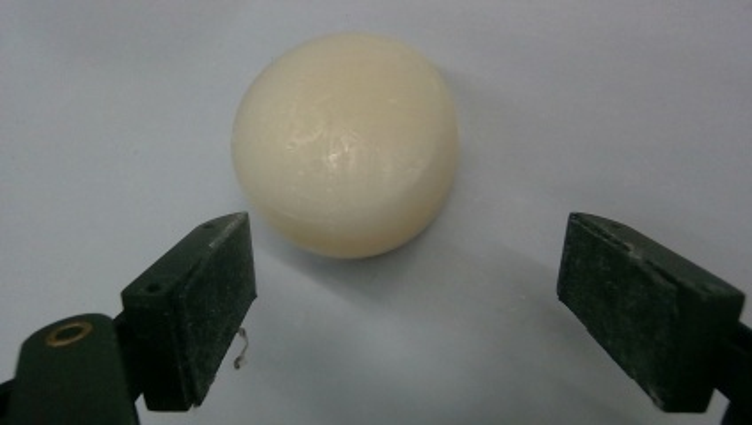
Question: What's the soap @ (346,144)'s width in millimetres? No need to be exact. Say it as you would aloud.
Answer: sixty-four millimetres

